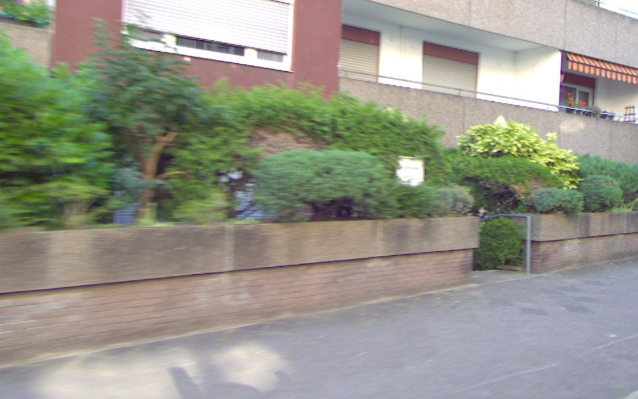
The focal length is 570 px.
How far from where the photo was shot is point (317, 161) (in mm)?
5542

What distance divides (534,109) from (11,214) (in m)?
12.0

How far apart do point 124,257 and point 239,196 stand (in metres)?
1.95

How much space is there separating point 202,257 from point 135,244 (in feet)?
2.05

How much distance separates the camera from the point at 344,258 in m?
6.23

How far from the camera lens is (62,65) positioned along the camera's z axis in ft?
24.3

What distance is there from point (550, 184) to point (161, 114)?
6.58m

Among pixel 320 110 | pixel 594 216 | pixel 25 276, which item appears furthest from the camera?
pixel 594 216

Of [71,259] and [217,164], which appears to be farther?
[217,164]

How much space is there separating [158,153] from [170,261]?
166 cm

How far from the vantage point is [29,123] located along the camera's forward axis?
4.25 metres

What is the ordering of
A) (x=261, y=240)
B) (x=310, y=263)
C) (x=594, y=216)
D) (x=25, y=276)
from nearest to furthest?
(x=25, y=276) < (x=261, y=240) < (x=310, y=263) < (x=594, y=216)

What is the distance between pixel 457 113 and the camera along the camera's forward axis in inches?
485

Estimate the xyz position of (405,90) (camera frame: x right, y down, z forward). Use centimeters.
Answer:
(174, -212, 1154)

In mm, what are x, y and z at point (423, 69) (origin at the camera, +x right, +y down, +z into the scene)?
(2496, -3007, 13718)

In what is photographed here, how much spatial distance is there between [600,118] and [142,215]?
13.2 meters

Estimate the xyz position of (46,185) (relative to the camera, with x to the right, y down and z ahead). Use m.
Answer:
(-2.07, -0.10, 4.28)

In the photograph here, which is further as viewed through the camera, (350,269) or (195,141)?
(350,269)

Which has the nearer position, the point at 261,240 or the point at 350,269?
the point at 261,240

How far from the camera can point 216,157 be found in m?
5.59

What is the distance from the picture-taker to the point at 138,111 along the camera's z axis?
515 cm

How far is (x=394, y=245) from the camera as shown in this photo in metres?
6.65

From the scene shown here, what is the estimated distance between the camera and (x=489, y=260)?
32.0ft
